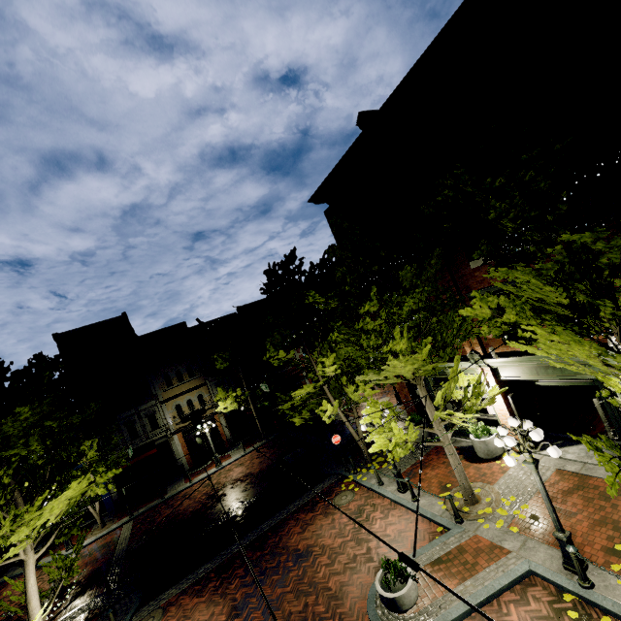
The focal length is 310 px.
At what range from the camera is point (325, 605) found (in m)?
8.92

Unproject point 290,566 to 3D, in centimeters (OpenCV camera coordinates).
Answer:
(-70, 904, 1098)

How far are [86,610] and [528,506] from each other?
696 inches

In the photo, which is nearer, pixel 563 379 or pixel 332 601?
pixel 332 601

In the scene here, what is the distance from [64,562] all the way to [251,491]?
29.3 ft

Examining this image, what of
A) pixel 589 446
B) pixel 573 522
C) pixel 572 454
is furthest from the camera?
pixel 572 454

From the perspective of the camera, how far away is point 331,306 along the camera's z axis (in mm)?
10797

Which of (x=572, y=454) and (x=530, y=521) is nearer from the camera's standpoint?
(x=530, y=521)

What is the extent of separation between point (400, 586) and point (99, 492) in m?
9.23

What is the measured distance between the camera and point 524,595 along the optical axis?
7184 millimetres

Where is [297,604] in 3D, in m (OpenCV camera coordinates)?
(-0.39, 8.85, 9.33)

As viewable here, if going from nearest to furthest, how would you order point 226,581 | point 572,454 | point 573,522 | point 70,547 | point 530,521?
1. point 573,522
2. point 530,521
3. point 572,454
4. point 226,581
5. point 70,547

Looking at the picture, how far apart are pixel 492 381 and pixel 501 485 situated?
351 centimetres

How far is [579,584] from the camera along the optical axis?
6.78 metres

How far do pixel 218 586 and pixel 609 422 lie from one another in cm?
1559

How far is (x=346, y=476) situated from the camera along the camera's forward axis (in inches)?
597

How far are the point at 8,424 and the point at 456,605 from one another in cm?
1195

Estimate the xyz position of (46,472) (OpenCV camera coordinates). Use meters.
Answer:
(-7.69, 4.70, 9.03)

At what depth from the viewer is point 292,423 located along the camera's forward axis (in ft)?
90.1

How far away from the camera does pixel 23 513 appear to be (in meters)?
7.92

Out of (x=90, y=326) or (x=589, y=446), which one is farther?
(x=90, y=326)

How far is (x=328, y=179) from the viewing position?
1543cm

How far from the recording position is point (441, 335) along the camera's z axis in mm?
10148
